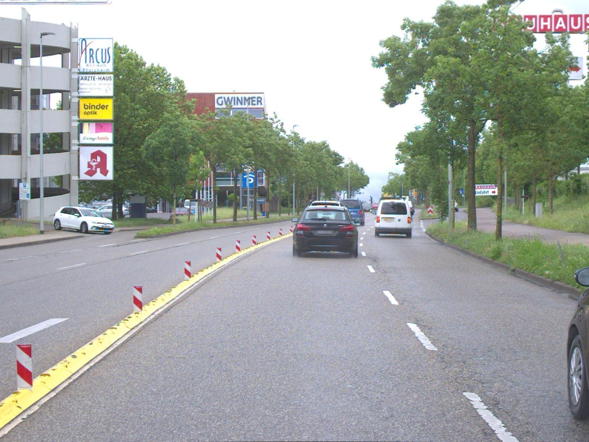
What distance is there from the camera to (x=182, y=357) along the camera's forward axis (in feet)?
41.1

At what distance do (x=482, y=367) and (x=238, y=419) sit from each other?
385cm

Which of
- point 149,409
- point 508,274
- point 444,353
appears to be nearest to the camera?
point 149,409

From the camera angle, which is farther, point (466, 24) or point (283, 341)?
point (466, 24)

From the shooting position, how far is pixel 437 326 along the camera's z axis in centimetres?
1610

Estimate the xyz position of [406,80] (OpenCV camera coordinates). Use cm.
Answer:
(436, -538, 4878)

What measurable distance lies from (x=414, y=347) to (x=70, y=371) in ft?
13.8

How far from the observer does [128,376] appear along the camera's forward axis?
36.3ft

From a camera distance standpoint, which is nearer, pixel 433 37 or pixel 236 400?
pixel 236 400

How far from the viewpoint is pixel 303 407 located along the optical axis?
9575mm

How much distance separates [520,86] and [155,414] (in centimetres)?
3103

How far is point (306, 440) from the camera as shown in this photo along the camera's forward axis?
8.17m

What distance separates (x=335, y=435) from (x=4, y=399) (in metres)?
2.91

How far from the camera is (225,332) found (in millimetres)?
15195

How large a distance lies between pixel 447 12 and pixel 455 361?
36584mm

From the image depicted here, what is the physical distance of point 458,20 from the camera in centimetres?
4814

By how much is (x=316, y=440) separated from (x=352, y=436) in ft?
1.01

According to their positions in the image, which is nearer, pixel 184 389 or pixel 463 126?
pixel 184 389

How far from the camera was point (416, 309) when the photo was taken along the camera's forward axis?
61.0 feet

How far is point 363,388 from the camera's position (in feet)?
34.5

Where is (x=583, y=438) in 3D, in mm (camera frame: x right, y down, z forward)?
(1946, 1454, 8488)

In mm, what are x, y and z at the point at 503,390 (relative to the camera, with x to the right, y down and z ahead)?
(1749, 1410, 10550)

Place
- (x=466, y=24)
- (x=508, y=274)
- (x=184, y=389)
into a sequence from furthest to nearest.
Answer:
(x=466, y=24) → (x=508, y=274) → (x=184, y=389)
